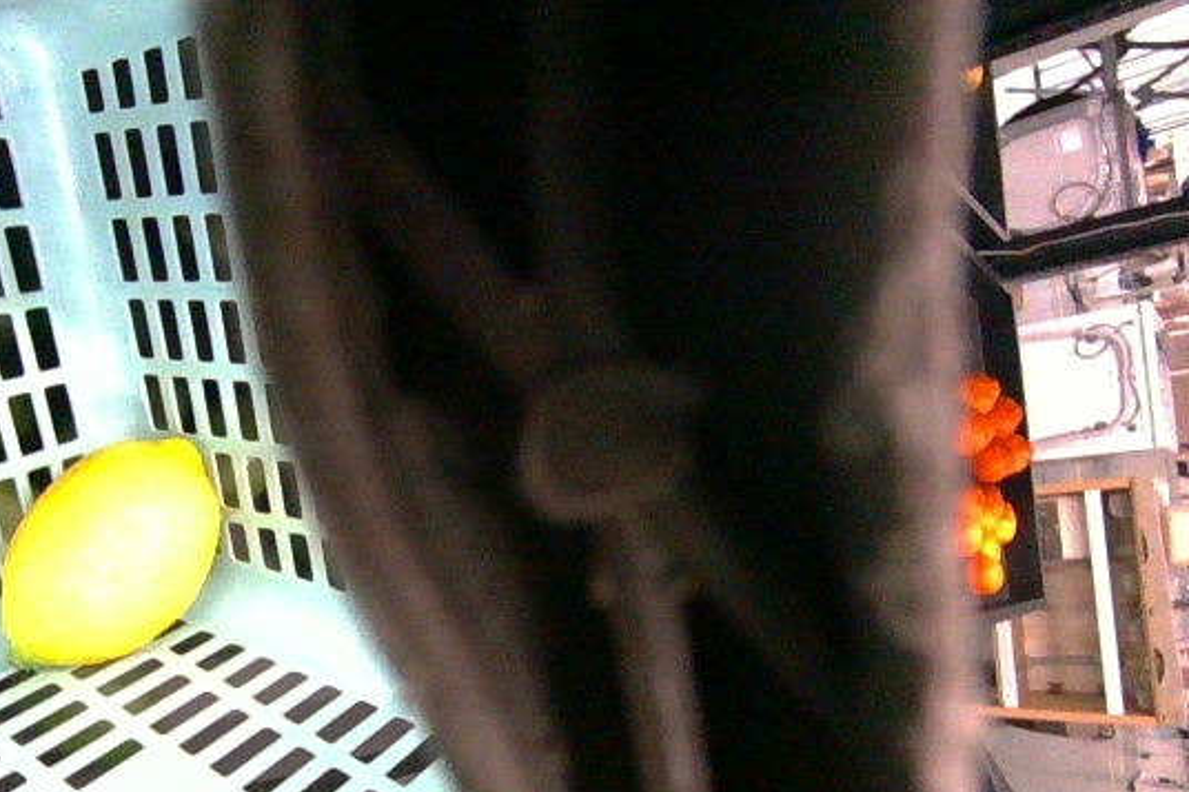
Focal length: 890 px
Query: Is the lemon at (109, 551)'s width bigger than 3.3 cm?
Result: Yes
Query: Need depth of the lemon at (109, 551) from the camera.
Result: 302 mm
